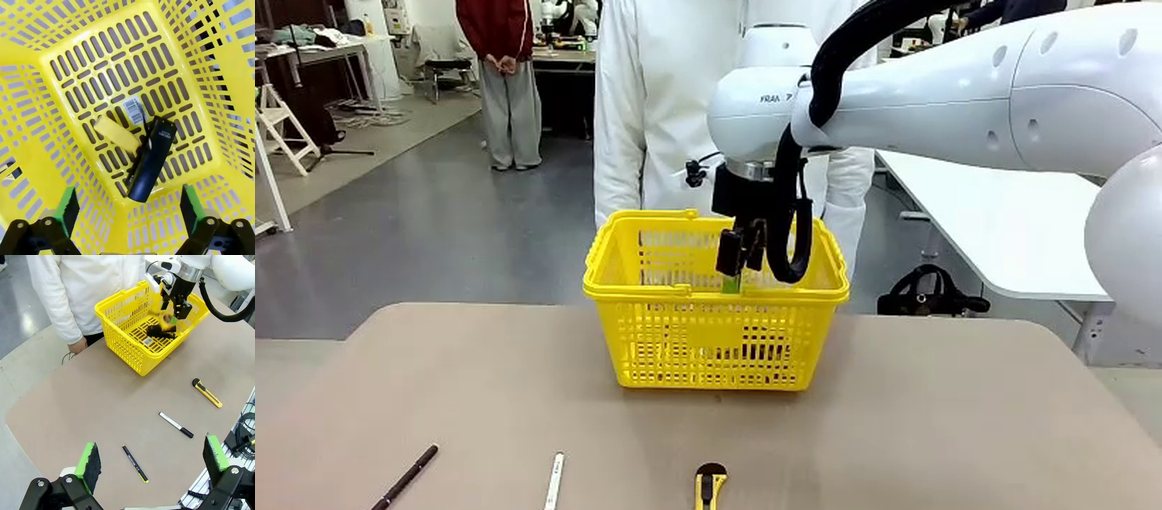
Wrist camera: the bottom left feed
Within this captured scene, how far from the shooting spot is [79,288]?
0.594 metres

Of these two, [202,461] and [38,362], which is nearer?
[202,461]

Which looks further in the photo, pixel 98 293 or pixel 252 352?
pixel 252 352

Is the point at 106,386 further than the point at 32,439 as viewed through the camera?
Yes

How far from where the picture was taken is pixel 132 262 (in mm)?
632

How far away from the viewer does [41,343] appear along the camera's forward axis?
67.10 inches

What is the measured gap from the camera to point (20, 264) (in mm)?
2393

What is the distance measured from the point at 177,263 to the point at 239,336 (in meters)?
0.609

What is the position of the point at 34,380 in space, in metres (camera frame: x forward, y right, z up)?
(1.522, -0.795, 0.018)

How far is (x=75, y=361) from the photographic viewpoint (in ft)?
2.217

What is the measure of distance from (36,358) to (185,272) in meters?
1.537

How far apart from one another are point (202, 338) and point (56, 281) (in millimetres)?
634

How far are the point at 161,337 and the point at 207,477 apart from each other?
606 mm

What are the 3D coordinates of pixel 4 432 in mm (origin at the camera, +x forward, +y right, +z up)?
(1287, -989, -395)

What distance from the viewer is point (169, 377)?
27.05 inches

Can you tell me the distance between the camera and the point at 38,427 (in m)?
0.557

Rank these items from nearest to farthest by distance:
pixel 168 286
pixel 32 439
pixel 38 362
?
pixel 168 286
pixel 32 439
pixel 38 362

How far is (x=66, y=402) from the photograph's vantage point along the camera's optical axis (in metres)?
0.604

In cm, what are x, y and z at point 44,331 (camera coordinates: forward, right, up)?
(177.5, -84.0, 51.5)

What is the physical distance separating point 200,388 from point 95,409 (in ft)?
1.243

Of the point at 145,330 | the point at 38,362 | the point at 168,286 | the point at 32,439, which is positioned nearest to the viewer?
the point at 168,286

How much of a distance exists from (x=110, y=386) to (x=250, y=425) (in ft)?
2.280

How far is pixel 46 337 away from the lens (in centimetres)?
174.2
